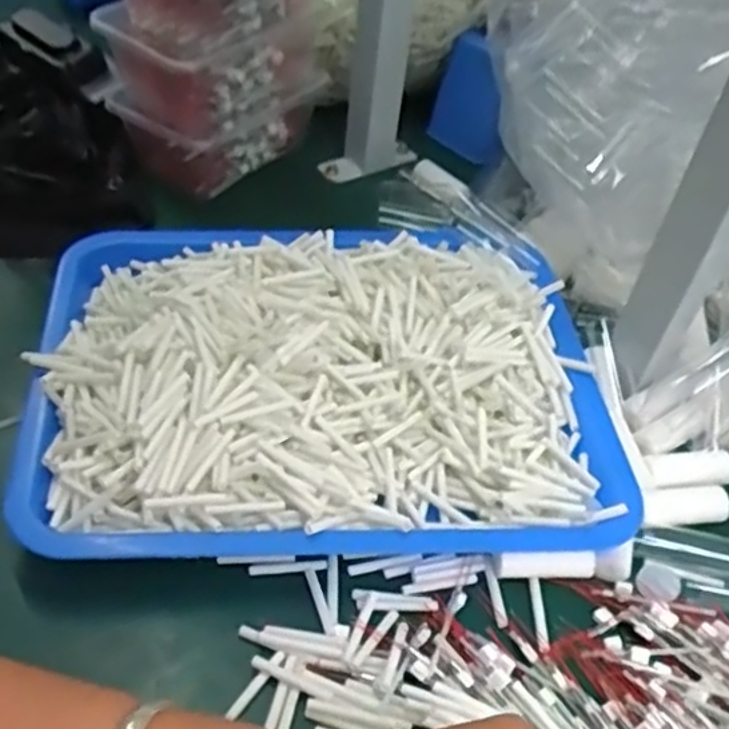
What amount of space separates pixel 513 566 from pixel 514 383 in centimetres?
11.1

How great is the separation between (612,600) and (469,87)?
0.442 metres

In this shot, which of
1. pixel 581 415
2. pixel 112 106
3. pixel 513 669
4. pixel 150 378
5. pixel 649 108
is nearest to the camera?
pixel 513 669

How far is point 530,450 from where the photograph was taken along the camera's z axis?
459 mm

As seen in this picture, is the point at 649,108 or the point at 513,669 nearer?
the point at 513,669

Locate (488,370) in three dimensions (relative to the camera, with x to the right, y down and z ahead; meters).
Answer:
(0.073, 0.004, 0.480)

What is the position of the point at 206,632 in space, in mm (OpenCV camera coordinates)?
(-78, 132, 381)

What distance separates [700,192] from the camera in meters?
0.432

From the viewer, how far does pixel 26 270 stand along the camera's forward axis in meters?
0.532

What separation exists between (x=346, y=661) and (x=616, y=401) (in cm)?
23.3

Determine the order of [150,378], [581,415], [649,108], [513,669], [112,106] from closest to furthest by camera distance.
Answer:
[513,669]
[150,378]
[581,415]
[649,108]
[112,106]

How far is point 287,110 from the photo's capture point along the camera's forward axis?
2.130ft

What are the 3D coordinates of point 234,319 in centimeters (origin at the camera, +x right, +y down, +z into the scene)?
(-7.6, -2.6, 46.1)

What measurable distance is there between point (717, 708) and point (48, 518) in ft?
1.097

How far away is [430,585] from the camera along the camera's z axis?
1.347ft

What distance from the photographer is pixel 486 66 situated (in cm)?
66.0

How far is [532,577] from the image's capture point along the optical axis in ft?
1.371

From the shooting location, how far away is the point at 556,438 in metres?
0.465

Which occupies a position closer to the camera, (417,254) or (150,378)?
(150,378)

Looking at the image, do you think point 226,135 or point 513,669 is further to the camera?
point 226,135

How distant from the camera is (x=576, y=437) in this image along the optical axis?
0.469 metres

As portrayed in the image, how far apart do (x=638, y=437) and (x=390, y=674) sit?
8.61 inches

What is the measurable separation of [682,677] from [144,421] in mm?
291
